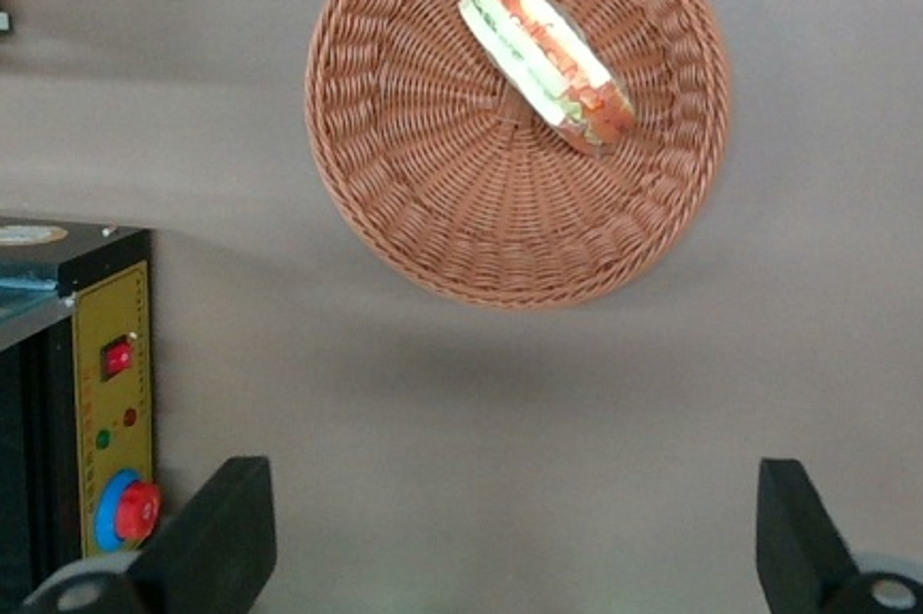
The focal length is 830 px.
Determine whether the sandwich is within 0.5 metres of the end-effector fingertips. -> Yep
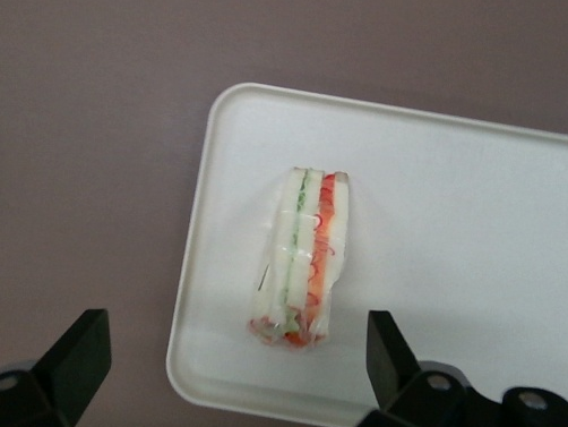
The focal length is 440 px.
Determine whether the pale tray at column 475, row 239 is within 0.13 metres of the end-effector fingertips. -> Nope
